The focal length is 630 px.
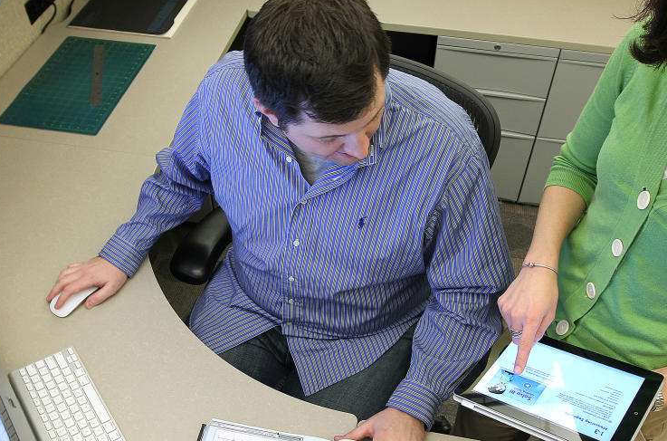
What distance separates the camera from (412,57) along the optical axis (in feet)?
7.38

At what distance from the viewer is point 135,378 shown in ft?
3.46

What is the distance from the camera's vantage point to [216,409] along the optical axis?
3.34 ft

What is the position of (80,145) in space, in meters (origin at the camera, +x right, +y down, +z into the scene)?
(-0.61, -0.18, 1.49)

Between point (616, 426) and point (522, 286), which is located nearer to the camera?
point (616, 426)

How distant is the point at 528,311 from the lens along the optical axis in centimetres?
98

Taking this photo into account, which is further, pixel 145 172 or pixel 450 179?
pixel 145 172

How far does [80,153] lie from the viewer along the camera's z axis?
146 cm

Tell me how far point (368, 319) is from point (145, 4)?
1308 millimetres

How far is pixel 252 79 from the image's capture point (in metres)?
0.96

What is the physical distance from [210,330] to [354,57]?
0.68 metres

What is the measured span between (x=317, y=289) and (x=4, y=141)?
0.87 meters

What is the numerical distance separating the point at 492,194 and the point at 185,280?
66 centimetres

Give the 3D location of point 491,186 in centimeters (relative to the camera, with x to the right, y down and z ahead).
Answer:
(28, -6, 114)

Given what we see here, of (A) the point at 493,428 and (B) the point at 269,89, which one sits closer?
(B) the point at 269,89

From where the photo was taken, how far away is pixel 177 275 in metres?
1.33

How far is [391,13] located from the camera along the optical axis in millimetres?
1951

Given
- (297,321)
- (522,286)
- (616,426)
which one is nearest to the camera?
(616,426)

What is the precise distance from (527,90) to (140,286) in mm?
1383

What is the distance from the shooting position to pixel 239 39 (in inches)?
80.0

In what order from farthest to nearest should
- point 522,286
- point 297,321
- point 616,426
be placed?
point 297,321, point 522,286, point 616,426

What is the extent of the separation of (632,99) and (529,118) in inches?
47.0

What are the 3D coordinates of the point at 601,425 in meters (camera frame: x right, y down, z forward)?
(0.36, 0.27, 0.85)
